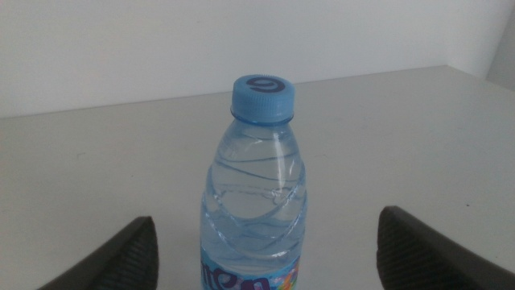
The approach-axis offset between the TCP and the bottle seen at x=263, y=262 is 97 mm.
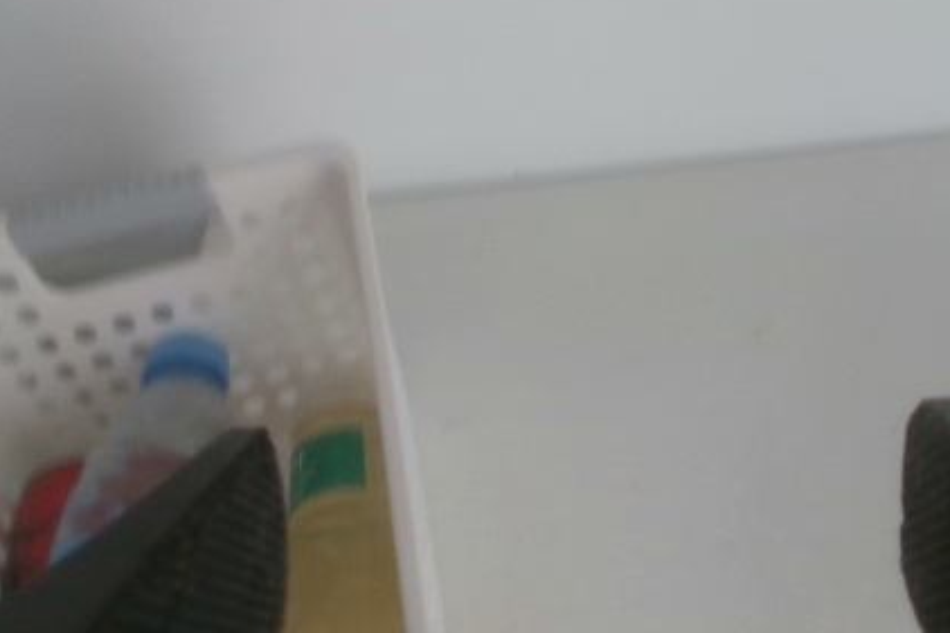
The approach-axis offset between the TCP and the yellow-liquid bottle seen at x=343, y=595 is 186 mm.
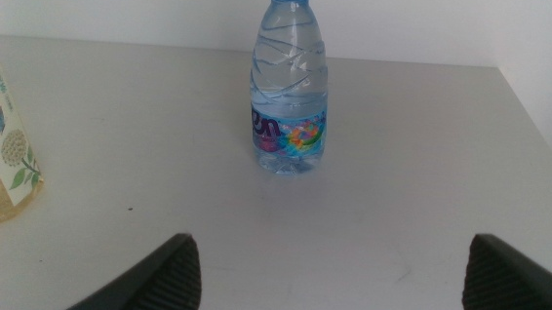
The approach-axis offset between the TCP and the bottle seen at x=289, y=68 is 236 mm.
